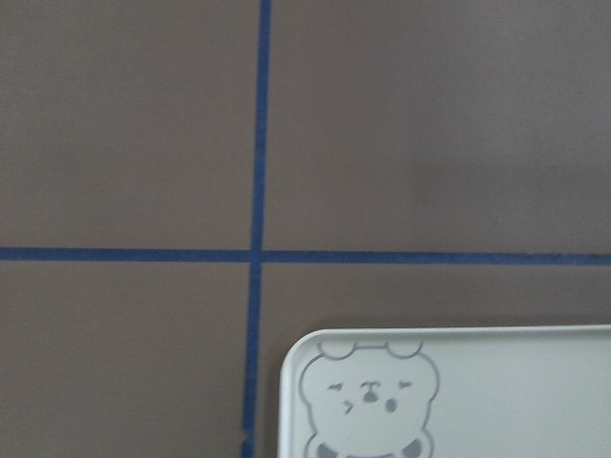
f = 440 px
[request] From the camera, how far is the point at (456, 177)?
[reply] 0.385 metres
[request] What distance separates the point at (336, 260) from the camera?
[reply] 0.365 metres
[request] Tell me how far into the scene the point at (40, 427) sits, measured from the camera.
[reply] 0.327 metres
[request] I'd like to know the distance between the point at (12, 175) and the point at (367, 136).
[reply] 0.288 metres
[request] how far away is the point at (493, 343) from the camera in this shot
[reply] 0.368 metres
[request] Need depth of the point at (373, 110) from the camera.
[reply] 0.386 metres
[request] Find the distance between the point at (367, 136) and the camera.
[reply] 0.382 metres
